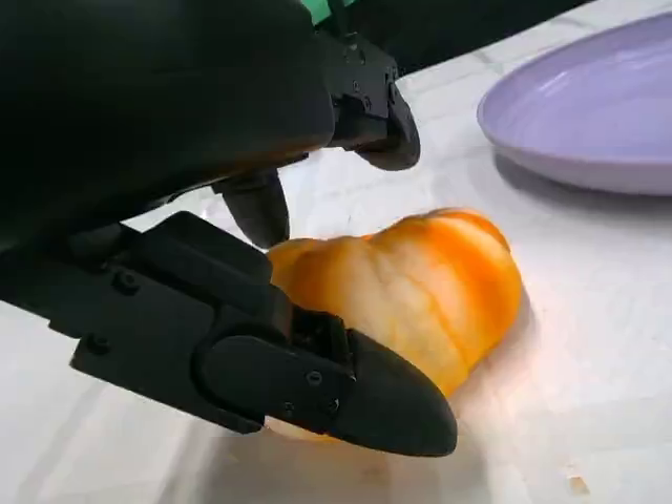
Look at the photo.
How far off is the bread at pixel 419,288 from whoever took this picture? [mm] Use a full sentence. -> The z-distance from the camera to the bread at pixel 419,288 is 123 mm.
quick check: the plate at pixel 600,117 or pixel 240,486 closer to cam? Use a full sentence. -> Comparing the plate at pixel 600,117 and pixel 240,486, the smaller distance from the camera belongs to pixel 240,486.
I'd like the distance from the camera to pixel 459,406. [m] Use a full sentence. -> In this image, the depth of pixel 459,406 is roughly 0.133 m.
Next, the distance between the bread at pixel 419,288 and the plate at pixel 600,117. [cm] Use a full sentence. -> The 3D distance between the bread at pixel 419,288 and the plate at pixel 600,117 comes to 20.2 cm.
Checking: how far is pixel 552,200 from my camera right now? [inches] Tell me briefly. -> Pixel 552,200 appears at a camera distance of 8.1 in.
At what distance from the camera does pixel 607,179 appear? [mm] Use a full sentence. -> Seen from the camera, pixel 607,179 lies at a depth of 170 mm.
